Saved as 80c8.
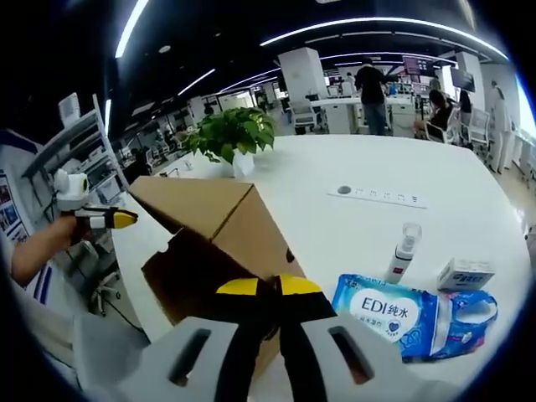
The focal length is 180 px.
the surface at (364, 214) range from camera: 14.7 in
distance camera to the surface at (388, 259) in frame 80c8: 10.1 in
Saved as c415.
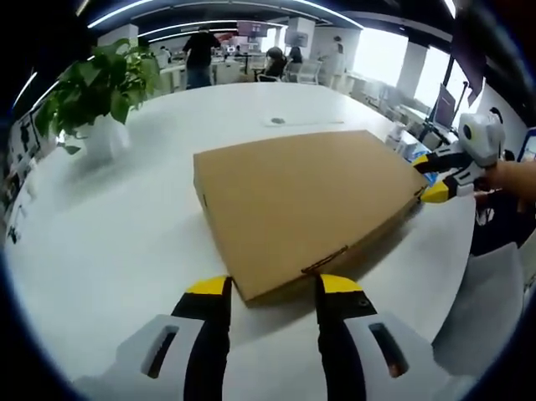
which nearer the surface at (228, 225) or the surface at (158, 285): the surface at (228, 225)
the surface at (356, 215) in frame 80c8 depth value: 15.0 in
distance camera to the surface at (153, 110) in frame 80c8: 196.5 in
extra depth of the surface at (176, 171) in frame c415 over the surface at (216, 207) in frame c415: 6.4 in
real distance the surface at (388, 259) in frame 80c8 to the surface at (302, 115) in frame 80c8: 128.3 in
